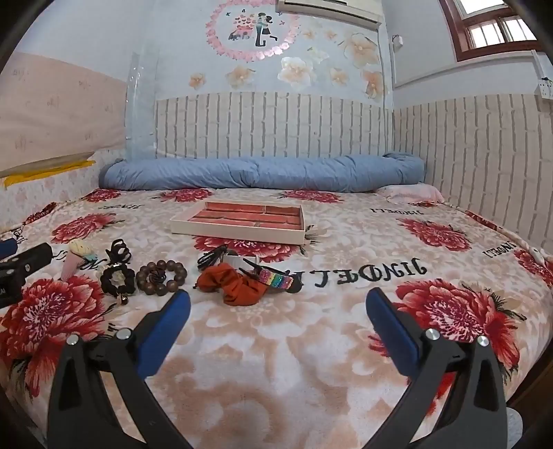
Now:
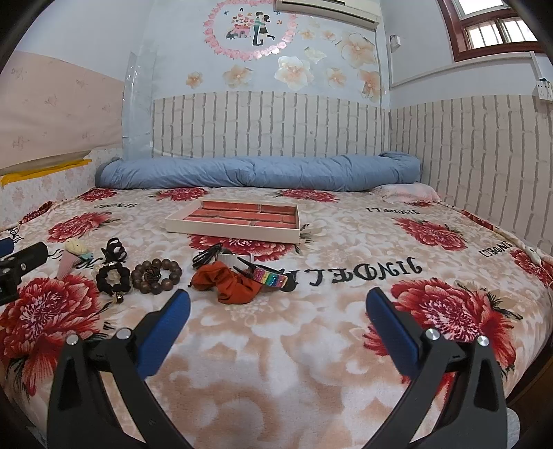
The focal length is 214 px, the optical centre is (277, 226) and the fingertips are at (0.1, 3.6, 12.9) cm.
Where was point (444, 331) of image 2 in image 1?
[449, 331]
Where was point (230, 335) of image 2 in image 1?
[236, 337]
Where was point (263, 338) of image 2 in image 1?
[269, 339]
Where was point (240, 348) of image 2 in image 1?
[246, 349]
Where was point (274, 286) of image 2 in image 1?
[280, 287]
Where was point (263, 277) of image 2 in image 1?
[269, 278]
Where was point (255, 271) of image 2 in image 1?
[261, 273]
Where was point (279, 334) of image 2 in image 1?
[285, 335]
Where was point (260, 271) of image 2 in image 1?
[266, 272]
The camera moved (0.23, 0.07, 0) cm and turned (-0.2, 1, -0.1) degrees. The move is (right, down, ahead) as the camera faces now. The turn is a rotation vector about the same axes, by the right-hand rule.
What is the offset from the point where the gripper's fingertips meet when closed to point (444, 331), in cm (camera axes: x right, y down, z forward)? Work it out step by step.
In image 1: (449, 331)
Lens distortion: too large to triangulate
Estimated depth ≈ 18.3 cm
Right of the camera ≈ 21.4 cm
Down from the camera ≈ 13.3 cm
Offset = (right, down, depth) - fingertips = (21.4, 13.3, 18.3) - (0.1, 3.6, 12.9) = (21.3, 9.7, 5.4) cm
Would the fingertips close on that exact spot? no
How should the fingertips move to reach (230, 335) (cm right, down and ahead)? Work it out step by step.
In image 1: (236, 337)
Lens distortion: too large to triangulate
Estimated depth ≈ 20.7 cm
Right of the camera ≈ -5.1 cm
Down from the camera ≈ 11.9 cm
Offset = (right, down, depth) - fingertips = (-5.1, 11.9, 20.7) - (0.1, 3.6, 12.9) = (-5.2, 8.3, 7.8) cm
Would the fingertips close on that exact spot? no
